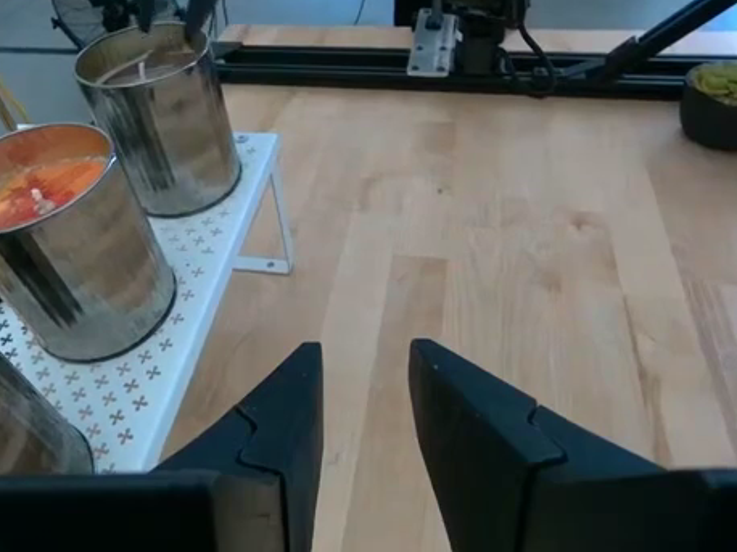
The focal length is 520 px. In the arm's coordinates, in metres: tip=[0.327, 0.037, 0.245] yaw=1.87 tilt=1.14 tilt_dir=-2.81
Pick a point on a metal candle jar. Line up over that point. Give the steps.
Metal candle jar: pixel (71, 261)
Where the gripper would land: below the picture
Gap right in the picture ~ -0.112 m
Gap up in the picture ~ 0.087 m
Picture right, in the arm's axes = (cos(yaw), sin(yaw)) = (cos(1.87), sin(1.87)) = (-0.295, 0.956)
Picture up, in the arm's axes = (-sin(yaw), cos(yaw)) = (-0.956, -0.295)
Move = gap right * picture right + gap up * picture up = -0.112 * (-0.295, 0.956) + 0.087 * (-0.956, -0.295) = (-0.050, -0.133) m
Goal = tip + move = (0.327, 0.037) + (-0.050, -0.133) = (0.277, -0.096) m
Length of the move = sqrt((-0.050)**2 + (-0.133)**2) = 0.142 m
Lined up before moving (within 0.02 m)? 0.142 >= 0.02, so no
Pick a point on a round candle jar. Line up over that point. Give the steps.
Round candle jar: pixel (177, 173)
Where the gripper would land: below the picture
Gap right in the picture ~ -0.094 m
Gap up in the picture ~ 0.185 m
Picture right, in the arm's axes = (cos(yaw), sin(yaw)) = (cos(1.87), sin(1.87)) = (-0.295, 0.956)
Picture up, in the arm's axes = (-sin(yaw), cos(yaw)) = (-0.956, -0.295)
Move = gap right * picture right + gap up * picture up = -0.094 * (-0.295, 0.956) + 0.185 * (-0.956, -0.295) = (-0.149, -0.144) m
Goal = tip + move = (0.327, 0.037) + (-0.149, -0.144) = (0.178, -0.107) m
Length of the move = sqrt((-0.149)**2 + (-0.144)**2) = 0.207 m
Lined up before moving (within 0.02 m)? 0.207 >= 0.02, so no
